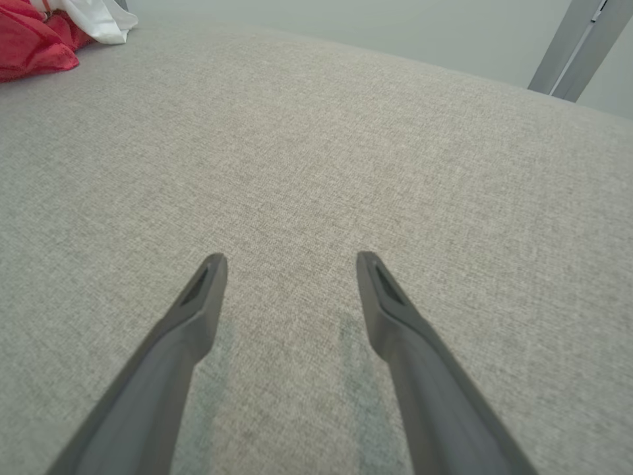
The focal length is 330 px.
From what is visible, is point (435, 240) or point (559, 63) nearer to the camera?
point (435, 240)

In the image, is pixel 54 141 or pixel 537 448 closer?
pixel 537 448

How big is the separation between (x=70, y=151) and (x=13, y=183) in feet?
0.12

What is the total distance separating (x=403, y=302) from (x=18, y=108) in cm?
30.9

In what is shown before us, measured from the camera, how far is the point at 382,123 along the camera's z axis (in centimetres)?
22.1

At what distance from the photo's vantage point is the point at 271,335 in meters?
0.12

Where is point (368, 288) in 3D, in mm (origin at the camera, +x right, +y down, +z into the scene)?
(15, 15, 96)

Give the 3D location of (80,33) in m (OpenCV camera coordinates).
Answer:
(-0.229, -0.201, 0.287)

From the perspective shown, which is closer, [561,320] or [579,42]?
[561,320]

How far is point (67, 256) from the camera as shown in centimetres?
14.2

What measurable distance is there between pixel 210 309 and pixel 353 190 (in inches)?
4.32

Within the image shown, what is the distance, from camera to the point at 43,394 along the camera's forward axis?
0.11m

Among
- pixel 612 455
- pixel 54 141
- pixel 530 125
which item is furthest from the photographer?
pixel 530 125

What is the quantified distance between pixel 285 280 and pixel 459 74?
268 millimetres

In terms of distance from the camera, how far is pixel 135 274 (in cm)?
13.8

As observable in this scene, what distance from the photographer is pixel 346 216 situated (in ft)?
0.54

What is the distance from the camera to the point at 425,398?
0.221ft

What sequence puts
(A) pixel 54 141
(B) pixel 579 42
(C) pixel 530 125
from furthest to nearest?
(B) pixel 579 42, (C) pixel 530 125, (A) pixel 54 141

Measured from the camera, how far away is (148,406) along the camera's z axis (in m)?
0.06

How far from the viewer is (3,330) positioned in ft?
0.40

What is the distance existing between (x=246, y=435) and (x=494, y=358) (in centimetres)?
9.1

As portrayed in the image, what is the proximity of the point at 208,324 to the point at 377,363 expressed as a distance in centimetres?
6.6

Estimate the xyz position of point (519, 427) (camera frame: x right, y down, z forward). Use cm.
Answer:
(6.5, 6.1, 11.0)
